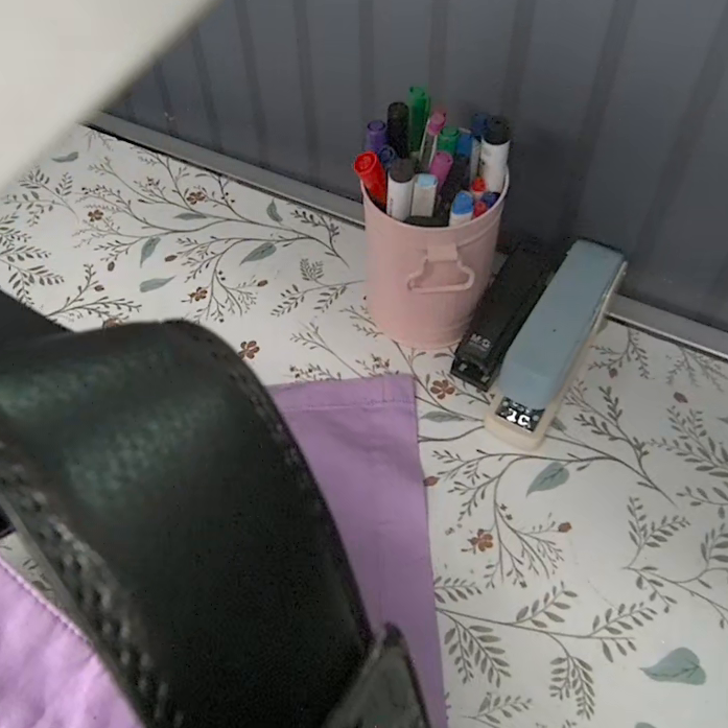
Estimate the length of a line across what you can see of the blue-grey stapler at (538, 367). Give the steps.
Actual size: about 14.4 cm
Edge pixels: (505, 437), (599, 244)
Apparent size = sqrt((599 - 505)^2 + (437 - 244)^2) = 215 px
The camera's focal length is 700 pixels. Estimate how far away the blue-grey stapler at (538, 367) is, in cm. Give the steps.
Depth = focal length * actual size / apparent size = 700 * 14.4 / 215 = 46.9 cm
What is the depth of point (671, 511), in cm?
43.0
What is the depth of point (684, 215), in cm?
47.3
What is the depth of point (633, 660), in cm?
38.6
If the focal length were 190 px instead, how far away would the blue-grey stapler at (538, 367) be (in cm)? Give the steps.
Depth = focal length * actual size / apparent size = 190 * 14.4 / 215 = 12.7 cm
